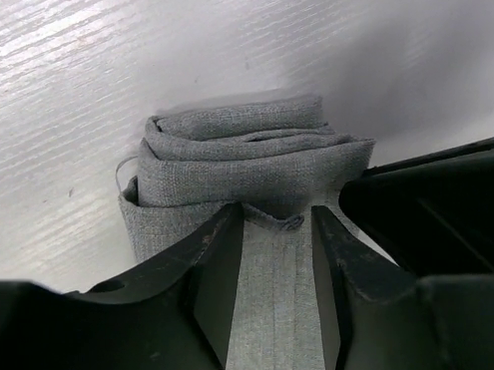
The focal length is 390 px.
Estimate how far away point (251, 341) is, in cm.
19.9
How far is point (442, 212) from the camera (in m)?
0.112
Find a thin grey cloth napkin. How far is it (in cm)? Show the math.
Pixel: (269, 156)
Opposite edges: (119, 195), (373, 140)
Apparent size = √((373 − 119)² + (195 − 140)²) = 260 px
Real size ≈ 10.0 cm
Depth = focal length × real size ÷ apparent size = 390 × 10.0 ÷ 260 = 15.0 cm
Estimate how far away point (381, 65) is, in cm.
16.9
